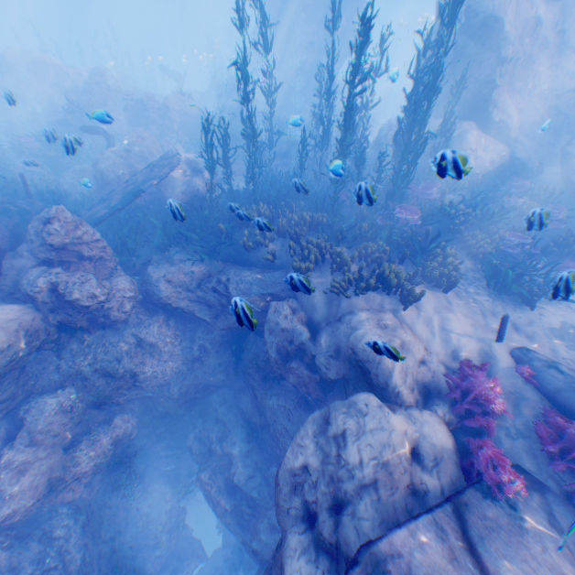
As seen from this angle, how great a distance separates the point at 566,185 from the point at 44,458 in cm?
2225

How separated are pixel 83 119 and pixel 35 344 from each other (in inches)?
802

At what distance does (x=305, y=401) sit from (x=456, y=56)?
17235 mm

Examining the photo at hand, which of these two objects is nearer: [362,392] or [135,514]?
[362,392]

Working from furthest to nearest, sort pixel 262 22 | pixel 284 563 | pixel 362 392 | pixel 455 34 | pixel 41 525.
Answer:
pixel 455 34 → pixel 262 22 → pixel 41 525 → pixel 362 392 → pixel 284 563

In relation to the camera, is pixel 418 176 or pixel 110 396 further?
pixel 418 176

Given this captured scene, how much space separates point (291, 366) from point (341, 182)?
22.2ft

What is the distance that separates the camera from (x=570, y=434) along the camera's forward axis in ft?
18.1

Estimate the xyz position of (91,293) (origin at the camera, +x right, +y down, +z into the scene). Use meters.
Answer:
(-5.06, 0.15, 7.51)

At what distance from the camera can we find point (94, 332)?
9111 millimetres

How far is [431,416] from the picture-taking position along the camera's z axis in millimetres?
6051

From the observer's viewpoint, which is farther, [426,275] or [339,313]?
[426,275]

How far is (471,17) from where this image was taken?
12.9 metres

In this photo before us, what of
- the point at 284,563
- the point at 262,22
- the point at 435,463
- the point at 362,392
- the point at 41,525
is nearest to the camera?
the point at 284,563

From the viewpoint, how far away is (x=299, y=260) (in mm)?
9248

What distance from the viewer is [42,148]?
17525mm

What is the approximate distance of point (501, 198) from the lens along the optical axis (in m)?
12.9

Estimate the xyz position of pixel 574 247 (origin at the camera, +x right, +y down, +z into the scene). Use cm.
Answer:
(1026, -142, 1054)

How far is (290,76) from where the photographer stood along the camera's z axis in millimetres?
26852

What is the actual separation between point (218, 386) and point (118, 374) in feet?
12.2

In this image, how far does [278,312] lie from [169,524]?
1115 centimetres

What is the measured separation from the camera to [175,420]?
461 inches

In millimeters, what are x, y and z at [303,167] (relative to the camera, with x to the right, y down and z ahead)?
(667, -5033, 12224)
